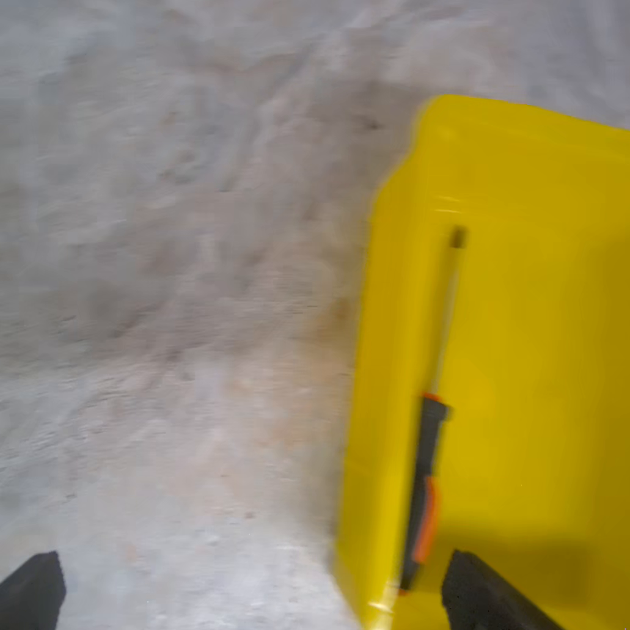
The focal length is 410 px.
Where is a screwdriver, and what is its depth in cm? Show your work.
Pixel: (434, 410)
Edge pixels: (414, 579), (457, 226)
Size in the image = sqrt((457 - 414)^2 + (579 - 226)^2) = 356 px
True size ≈ 19.5 cm
Depth = focal length * true size / size in the image = 410 * 19.5 / 356 = 22.5 cm
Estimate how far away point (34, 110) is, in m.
0.238
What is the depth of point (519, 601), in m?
0.077
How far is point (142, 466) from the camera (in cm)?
22.7
